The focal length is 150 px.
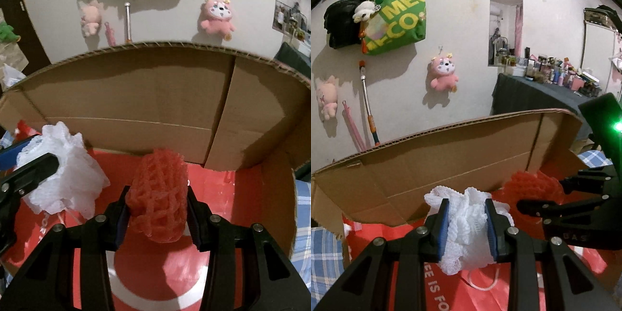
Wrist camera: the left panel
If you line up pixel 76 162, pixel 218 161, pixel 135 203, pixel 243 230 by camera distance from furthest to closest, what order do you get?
pixel 218 161
pixel 76 162
pixel 135 203
pixel 243 230

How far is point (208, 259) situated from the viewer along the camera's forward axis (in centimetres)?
12.5

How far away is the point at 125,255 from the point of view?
137mm

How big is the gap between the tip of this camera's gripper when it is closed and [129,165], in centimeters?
7.1

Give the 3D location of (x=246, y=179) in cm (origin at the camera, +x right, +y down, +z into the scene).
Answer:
(10.7, 2.9, 14.9)

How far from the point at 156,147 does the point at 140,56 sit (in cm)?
10.2

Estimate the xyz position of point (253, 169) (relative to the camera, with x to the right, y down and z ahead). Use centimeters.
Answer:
(11.3, 1.6, 14.3)

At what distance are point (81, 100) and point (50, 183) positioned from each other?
0.079 metres

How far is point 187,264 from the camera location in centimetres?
12.6

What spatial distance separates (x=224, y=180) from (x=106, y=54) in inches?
6.81

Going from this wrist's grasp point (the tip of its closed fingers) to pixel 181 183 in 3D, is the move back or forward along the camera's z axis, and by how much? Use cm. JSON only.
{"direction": "back", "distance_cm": 3.3}

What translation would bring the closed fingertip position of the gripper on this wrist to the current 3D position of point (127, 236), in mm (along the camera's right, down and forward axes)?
(-33, 58, 17)

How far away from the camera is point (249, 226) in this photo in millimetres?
119

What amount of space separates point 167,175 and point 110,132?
0.087 meters

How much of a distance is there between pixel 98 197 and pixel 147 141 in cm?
9.6

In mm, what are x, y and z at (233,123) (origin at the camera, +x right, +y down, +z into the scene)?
(59, -24, 100)

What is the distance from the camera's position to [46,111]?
5.53 inches

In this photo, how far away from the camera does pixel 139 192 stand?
0.302 ft

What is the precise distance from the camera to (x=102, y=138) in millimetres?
173

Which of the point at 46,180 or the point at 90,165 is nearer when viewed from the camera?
the point at 46,180

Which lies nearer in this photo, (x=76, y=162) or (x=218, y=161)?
(x=76, y=162)

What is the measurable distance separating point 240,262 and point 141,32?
1061 millimetres

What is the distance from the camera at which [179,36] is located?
2.178 ft

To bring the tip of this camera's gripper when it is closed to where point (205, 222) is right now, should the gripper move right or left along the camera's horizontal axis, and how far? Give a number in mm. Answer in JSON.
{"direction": "right", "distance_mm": 25}

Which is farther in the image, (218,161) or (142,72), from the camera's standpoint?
(218,161)

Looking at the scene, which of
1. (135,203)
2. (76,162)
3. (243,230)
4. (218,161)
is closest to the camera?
(243,230)

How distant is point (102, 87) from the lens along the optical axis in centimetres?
9.9
